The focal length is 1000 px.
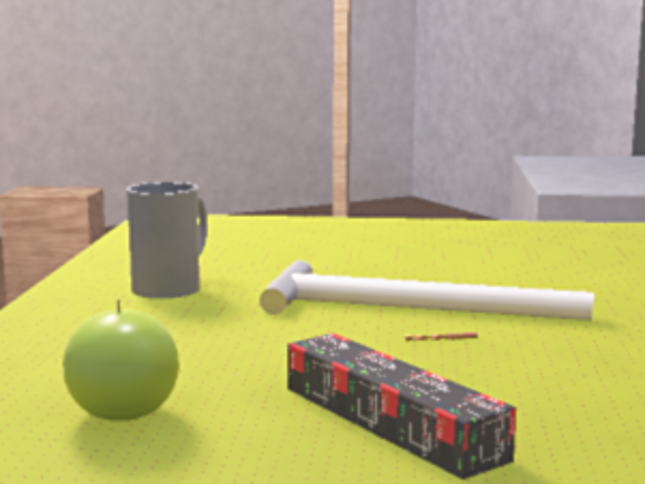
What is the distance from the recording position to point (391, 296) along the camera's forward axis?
37.56 inches

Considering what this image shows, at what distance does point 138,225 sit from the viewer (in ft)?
3.214

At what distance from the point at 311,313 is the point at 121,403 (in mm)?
315

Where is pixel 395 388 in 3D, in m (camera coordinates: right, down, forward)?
(0.047, 0.096, 0.654)

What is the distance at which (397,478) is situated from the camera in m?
0.611

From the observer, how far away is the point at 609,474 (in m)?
0.622

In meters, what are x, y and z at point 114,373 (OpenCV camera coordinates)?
(-0.138, 0.088, 0.651)

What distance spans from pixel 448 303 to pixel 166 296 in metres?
0.278

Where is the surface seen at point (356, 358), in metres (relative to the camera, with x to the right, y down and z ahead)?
(0.024, 0.083, 0.710)

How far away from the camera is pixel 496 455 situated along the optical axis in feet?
2.045

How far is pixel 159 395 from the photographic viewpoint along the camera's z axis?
0.671 metres

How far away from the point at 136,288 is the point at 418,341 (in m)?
0.304

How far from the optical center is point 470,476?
61.2 centimetres

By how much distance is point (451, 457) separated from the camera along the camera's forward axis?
24.20 inches

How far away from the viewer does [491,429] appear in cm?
61.6

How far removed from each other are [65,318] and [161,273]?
0.110 meters
